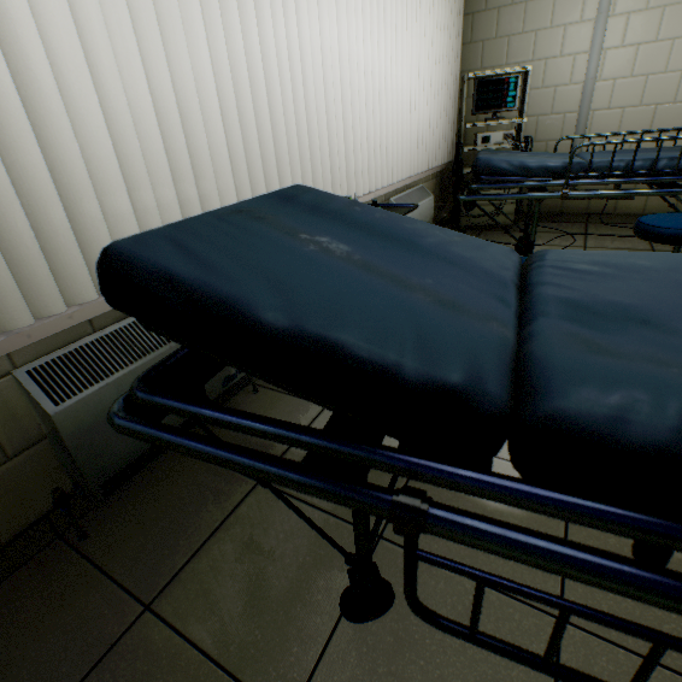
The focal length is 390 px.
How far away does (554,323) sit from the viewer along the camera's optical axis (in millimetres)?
667

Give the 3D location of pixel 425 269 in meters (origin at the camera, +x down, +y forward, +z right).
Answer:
(-0.15, 0.82, 0.18)

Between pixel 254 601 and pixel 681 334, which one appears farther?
pixel 254 601

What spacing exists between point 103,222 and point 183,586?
113 cm

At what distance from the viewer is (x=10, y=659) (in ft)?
3.27

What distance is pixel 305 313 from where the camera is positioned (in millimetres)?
584

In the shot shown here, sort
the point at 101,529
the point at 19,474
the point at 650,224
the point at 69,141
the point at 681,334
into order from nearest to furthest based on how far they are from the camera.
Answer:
the point at 681,334 → the point at 69,141 → the point at 19,474 → the point at 101,529 → the point at 650,224

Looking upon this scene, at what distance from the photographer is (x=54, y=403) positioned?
42.4 inches

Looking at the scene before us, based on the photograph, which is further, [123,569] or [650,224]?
[650,224]

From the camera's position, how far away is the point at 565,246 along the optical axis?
3.70 meters

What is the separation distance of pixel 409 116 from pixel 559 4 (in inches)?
86.6

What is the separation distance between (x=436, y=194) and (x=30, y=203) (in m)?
4.08

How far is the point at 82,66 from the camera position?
104cm

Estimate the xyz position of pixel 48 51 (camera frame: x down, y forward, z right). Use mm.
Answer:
(-768, 988, -774)

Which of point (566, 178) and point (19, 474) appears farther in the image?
point (566, 178)

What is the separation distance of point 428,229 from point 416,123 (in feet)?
8.66

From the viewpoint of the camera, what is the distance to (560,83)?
3.95 m

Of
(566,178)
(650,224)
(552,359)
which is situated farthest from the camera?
(566,178)

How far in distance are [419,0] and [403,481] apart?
132 inches

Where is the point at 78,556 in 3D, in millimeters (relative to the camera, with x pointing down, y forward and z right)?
(704, 1243, -860)

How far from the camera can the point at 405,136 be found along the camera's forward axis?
3027 mm

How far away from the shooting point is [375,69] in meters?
2.45

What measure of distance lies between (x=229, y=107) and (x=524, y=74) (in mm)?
3601
